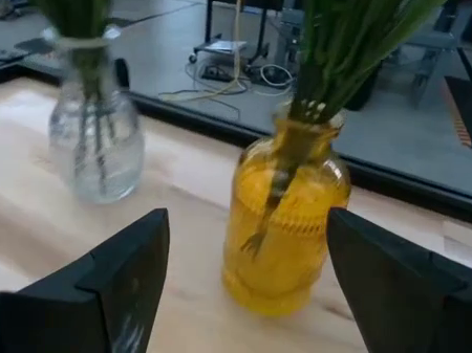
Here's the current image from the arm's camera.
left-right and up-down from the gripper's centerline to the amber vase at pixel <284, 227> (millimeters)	right 23 / down 35
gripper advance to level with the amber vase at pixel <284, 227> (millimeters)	56
